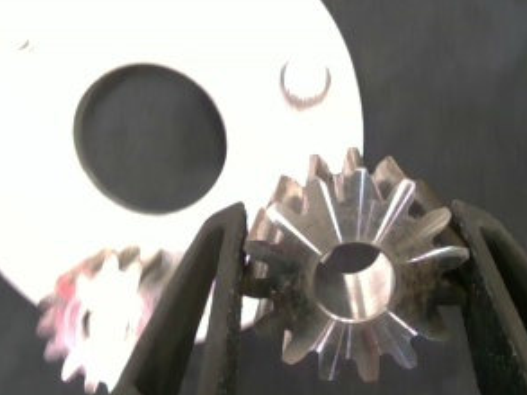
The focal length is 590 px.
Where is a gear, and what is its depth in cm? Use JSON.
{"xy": [349, 309], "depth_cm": 10.8}
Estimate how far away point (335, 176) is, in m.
0.108
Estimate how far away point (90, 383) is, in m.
0.169
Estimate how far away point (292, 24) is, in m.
0.180
